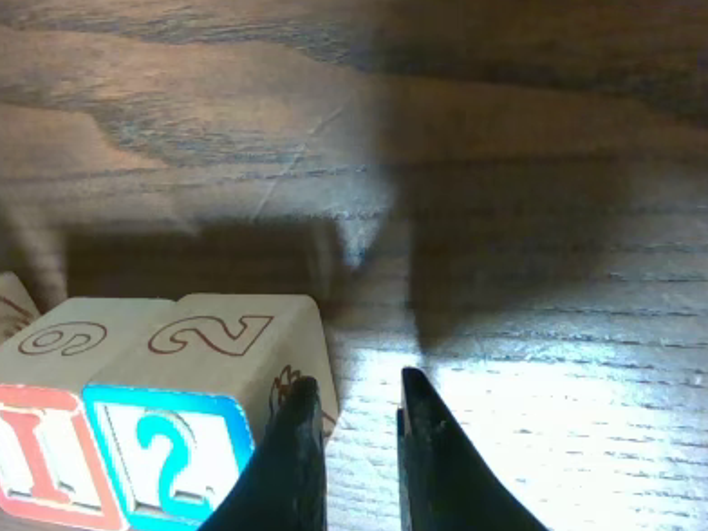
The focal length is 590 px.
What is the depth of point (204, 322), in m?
0.104
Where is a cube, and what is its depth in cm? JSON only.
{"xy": [183, 401], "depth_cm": 8.5}
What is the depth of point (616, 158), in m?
0.083
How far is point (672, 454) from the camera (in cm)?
9.6
